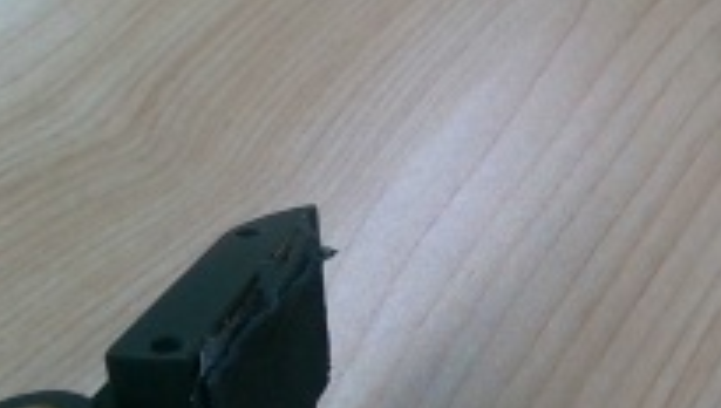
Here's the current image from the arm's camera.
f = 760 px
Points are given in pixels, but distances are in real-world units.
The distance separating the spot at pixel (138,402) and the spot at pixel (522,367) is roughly 3 inches.
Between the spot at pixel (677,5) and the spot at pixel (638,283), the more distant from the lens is the spot at pixel (677,5).
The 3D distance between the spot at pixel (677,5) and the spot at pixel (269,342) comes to 6 inches.
